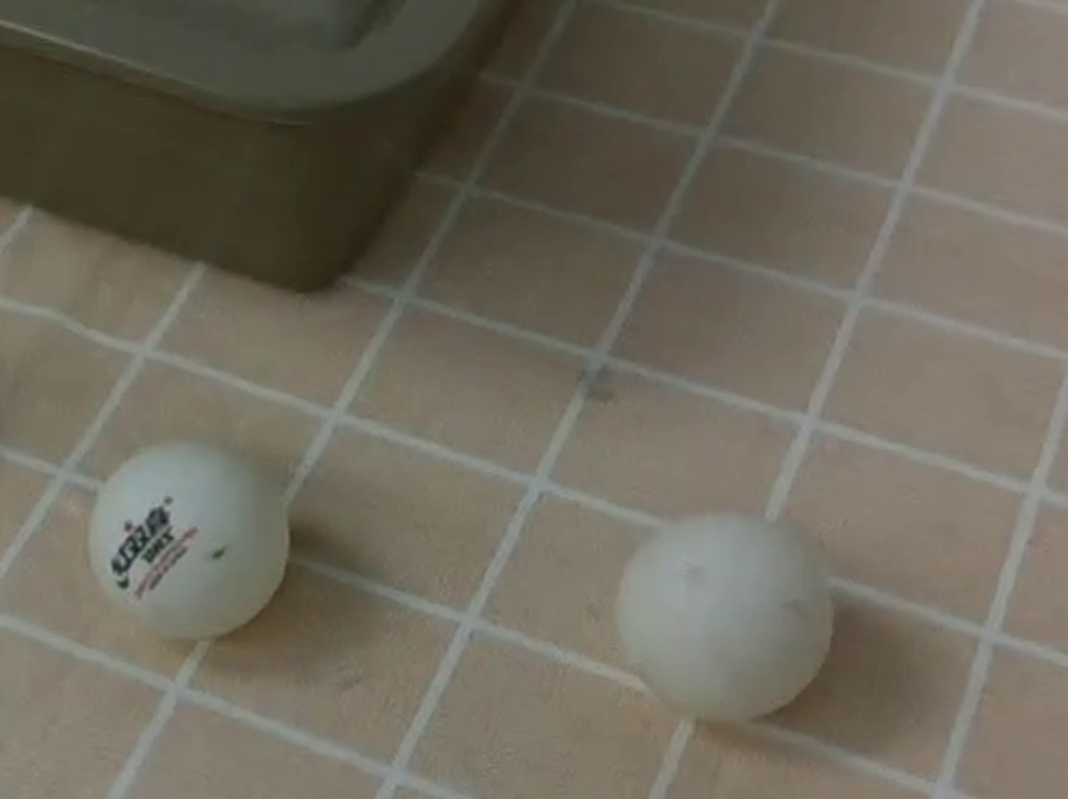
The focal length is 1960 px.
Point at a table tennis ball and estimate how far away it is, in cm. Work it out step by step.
Pixel: (731, 581)
Endpoints: (618, 618), (830, 618)
Apparent span = 830 − 618 = 212 px
Physical span ≈ 3.8 cm
Depth = focal length × physical span ÷ apparent span = 1960 × 3.8 ÷ 212 = 35.1 cm
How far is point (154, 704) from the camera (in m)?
0.40
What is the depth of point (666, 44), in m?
0.51
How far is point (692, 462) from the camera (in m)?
0.43
